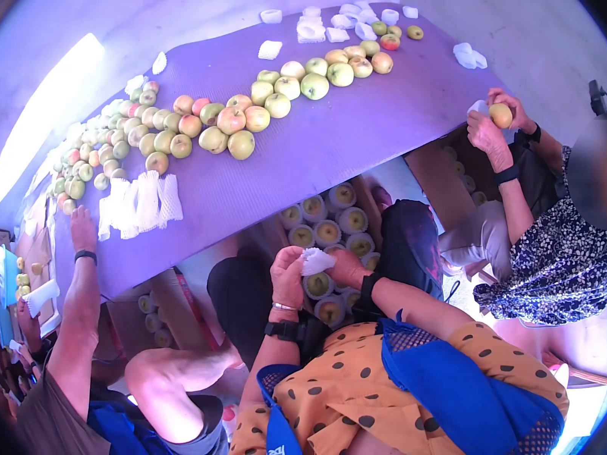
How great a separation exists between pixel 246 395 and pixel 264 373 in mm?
84

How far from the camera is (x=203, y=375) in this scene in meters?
0.421

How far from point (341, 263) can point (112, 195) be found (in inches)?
24.53

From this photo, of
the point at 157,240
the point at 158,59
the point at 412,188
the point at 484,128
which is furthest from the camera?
the point at 412,188

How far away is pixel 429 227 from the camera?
40.9cm

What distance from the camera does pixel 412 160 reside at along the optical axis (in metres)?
0.795

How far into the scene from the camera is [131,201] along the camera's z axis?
462 mm

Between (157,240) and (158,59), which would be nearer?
(157,240)

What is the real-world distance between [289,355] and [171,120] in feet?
2.037

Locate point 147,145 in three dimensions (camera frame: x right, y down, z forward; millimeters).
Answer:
(-408, -215, 482)

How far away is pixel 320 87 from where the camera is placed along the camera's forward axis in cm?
48.5

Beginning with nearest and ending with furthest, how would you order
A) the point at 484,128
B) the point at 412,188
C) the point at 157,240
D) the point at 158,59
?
the point at 484,128 → the point at 157,240 → the point at 158,59 → the point at 412,188

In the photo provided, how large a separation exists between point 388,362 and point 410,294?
0.572 ft

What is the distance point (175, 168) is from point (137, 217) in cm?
15.4

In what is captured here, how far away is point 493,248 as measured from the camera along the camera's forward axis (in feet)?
1.381

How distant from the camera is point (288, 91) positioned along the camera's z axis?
49.3cm

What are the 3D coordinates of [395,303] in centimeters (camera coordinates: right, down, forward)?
(16.6, 13.6, 38.1)

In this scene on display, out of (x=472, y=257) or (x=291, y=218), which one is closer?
(x=472, y=257)

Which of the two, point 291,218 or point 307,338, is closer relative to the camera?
point 307,338

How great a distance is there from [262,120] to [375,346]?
478mm

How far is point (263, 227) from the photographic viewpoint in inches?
29.98

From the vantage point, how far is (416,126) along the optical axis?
19.12 inches

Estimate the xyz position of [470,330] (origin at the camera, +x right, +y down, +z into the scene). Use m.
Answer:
(0.232, 0.144, 0.239)
